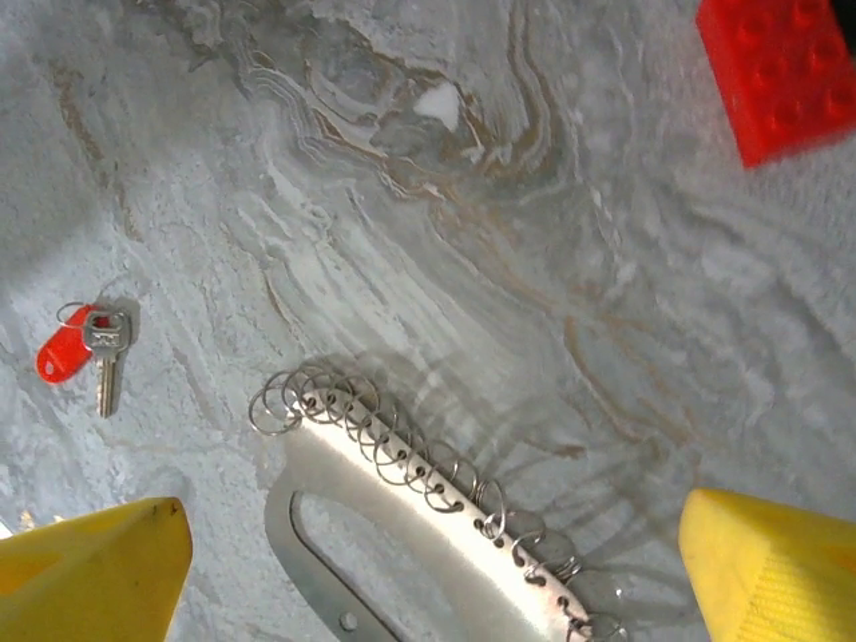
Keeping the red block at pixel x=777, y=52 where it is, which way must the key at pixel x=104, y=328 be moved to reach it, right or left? right
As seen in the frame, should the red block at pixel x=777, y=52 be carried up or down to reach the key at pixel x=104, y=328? down
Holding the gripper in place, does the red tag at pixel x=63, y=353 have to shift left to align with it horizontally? no
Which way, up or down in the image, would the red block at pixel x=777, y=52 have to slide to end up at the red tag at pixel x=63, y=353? down
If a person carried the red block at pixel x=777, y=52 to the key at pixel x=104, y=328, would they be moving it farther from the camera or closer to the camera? farther
